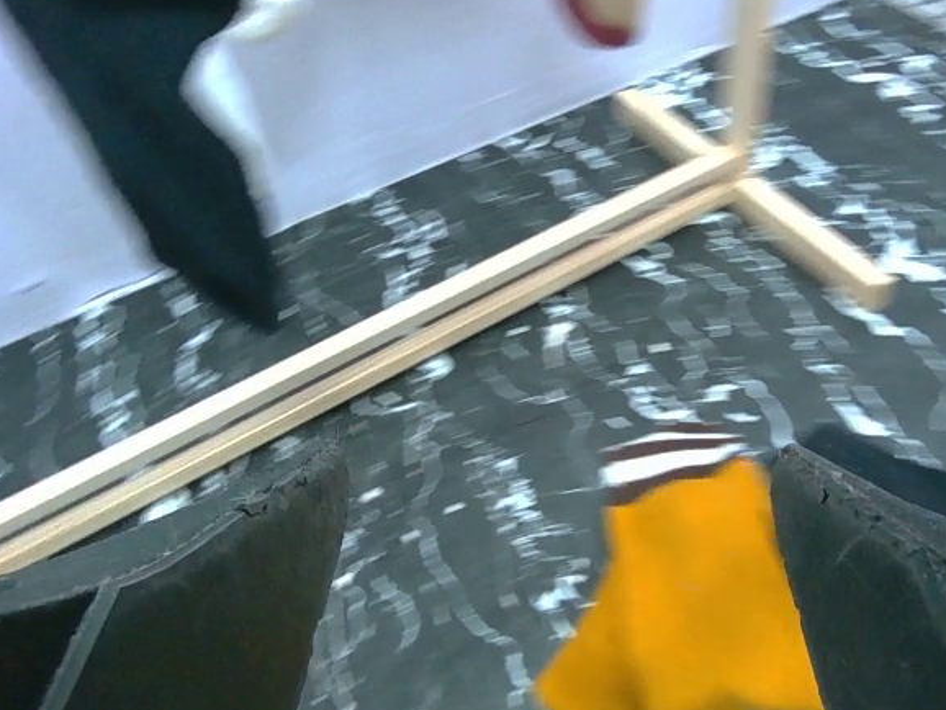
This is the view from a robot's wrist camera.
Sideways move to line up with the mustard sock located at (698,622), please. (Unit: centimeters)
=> Maybe 5.5 centimeters right.
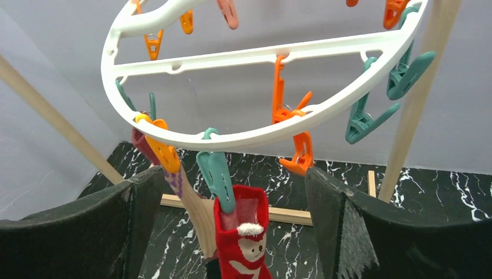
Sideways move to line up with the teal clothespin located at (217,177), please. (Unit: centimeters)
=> Maybe 1.6 centimeters left.
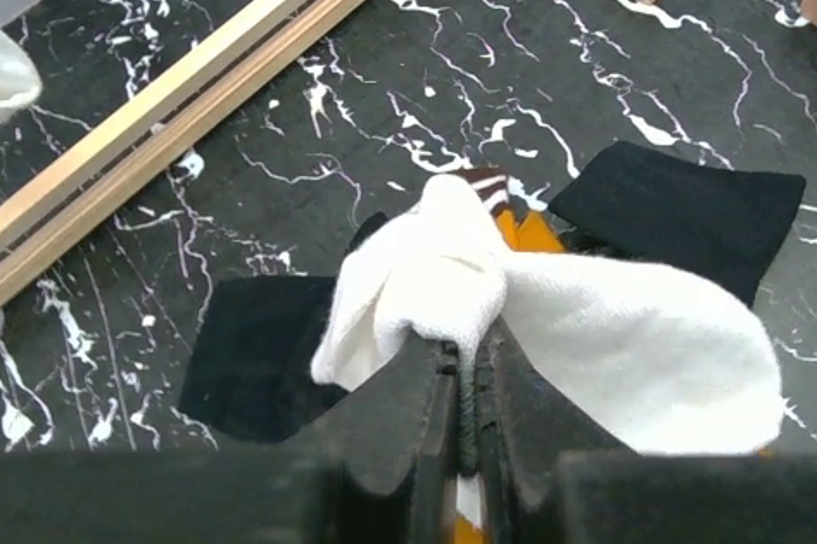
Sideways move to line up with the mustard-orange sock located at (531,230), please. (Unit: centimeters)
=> Maybe 2.4 centimeters right.
